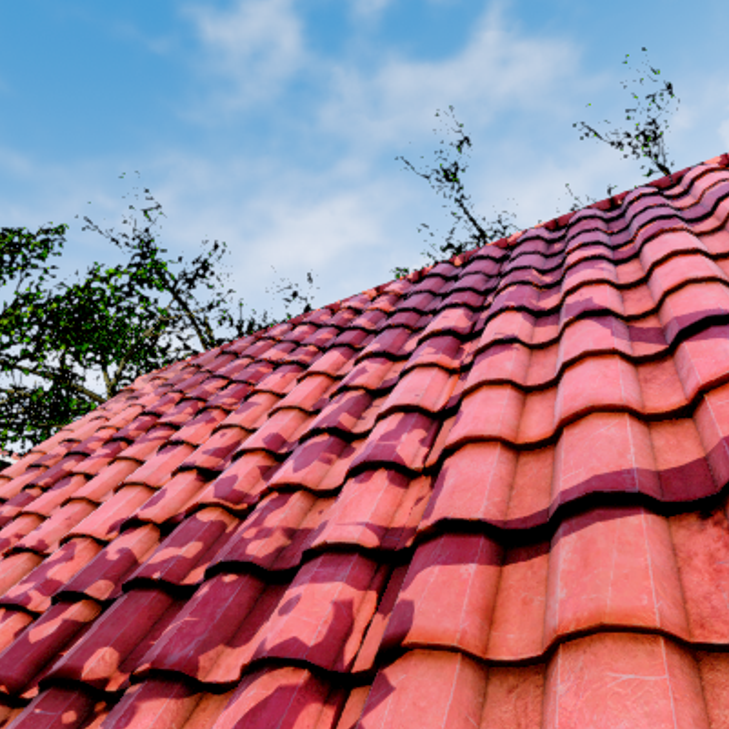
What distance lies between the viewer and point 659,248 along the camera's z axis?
3.35m

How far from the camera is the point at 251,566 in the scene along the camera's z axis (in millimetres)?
2359

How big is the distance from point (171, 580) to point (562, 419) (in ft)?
5.92

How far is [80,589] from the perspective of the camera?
9.24 ft

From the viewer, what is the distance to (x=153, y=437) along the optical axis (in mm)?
4775

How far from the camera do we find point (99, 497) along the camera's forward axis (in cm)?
415

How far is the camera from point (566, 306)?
3.26m

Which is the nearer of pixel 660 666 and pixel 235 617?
pixel 660 666

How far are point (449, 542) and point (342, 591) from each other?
40 centimetres

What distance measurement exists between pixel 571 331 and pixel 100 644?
250 cm

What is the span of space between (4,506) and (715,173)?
619cm

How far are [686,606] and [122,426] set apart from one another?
5.45 m

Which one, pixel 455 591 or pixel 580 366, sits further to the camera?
pixel 580 366

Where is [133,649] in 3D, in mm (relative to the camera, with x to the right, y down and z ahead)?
(-891, 1120, 2313)

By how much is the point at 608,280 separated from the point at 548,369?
904mm

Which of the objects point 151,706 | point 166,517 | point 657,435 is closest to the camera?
point 151,706

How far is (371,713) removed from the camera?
144 centimetres

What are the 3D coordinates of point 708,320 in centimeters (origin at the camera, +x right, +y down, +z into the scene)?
(144, -18, 233)

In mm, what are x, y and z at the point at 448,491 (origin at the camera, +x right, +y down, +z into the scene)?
(314, 472, 2106)

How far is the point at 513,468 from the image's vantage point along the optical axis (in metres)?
2.21

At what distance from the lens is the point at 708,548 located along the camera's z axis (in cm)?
149

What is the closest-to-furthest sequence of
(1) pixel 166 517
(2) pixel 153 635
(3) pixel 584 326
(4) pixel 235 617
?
(4) pixel 235 617
(2) pixel 153 635
(3) pixel 584 326
(1) pixel 166 517
